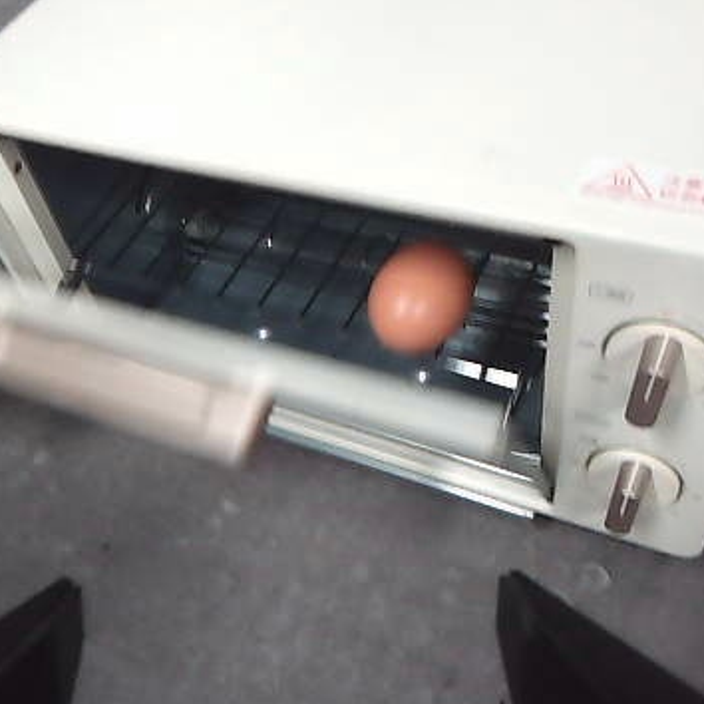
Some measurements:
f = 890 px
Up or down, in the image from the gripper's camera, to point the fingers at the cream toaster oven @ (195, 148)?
up

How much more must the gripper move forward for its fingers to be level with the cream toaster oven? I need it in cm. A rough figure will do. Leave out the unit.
25

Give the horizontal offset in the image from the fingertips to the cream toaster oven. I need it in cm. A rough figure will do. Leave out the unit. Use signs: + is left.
+4

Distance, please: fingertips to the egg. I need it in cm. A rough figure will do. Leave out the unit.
27

